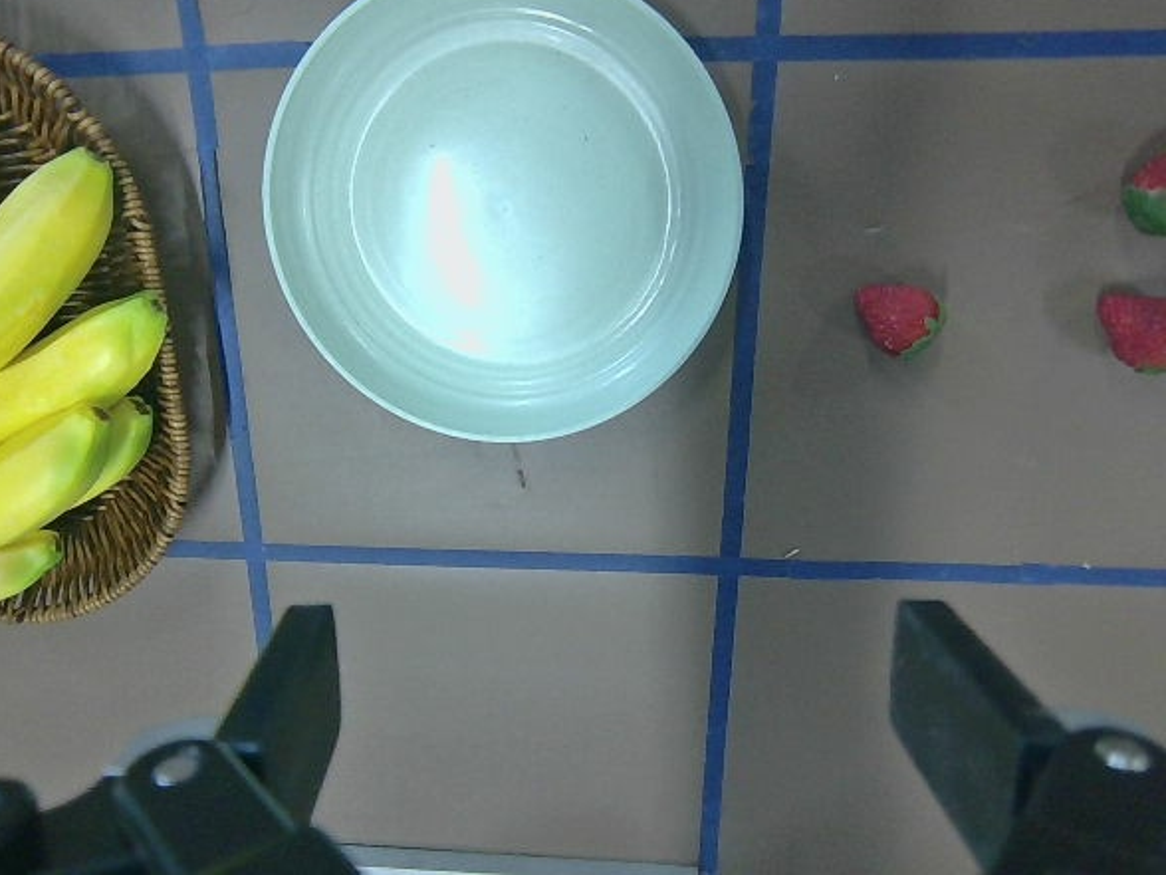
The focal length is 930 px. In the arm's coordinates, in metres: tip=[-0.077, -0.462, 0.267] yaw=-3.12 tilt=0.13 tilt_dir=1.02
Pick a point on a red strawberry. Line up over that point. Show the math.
Red strawberry: pixel (903, 314)
Going straight down, the gripper lands at: (627, 300)
Error right in the picture ≈ 0.114 m
Error up in the picture ≈ -0.002 m
Picture right, in the arm's axes = (cos(yaw), sin(yaw)) = (cos(-3.12), sin(-3.12)) = (-1.000, -0.022)
Picture up, in the arm's axes = (-sin(yaw), cos(yaw)) = (0.022, -1.000)
Move = error right × picture right + error up × picture up = 0.114 × (-1.000, -0.022) + (-0.002) × (0.022, -1.000) = (-0.114, -0.001) m
Goal = tip + move = (-0.077, -0.462) + (-0.114, -0.001) = (-0.191, -0.463) m
Length of the move = √((-0.114)² + (-0.001)²) = 0.114 m
Lined up before moving (within 0.02 m)? 0.114 ≥ 0.02, so no
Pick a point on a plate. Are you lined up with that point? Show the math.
Plate: pixel (502, 171)
Going straight down, the gripper lands at: (627, 300)
Error right in the picture ≈ -0.053 m
Error up in the picture ≈ 0.056 m
Picture right, in the arm's axes = (cos(yaw), sin(yaw)) = (cos(-3.12), sin(-3.12)) = (-1.000, -0.022)
Picture up, in the arm's axes = (-sin(yaw), cos(yaw)) = (0.022, -1.000)
Move = error right × picture right + error up × picture up = -0.053 × (-1.000, -0.022) + 0.056 × (0.022, -1.000) = (0.054, -0.055) m
Goal = tip + move = (-0.077, -0.462) + (0.054, -0.055) = (-0.023, -0.517) m
Length of the move = √(0.054² + (-0.055)²) = 0.077 m
Lined up (within 0.02 m)? 0.077 ≥ 0.02, so no
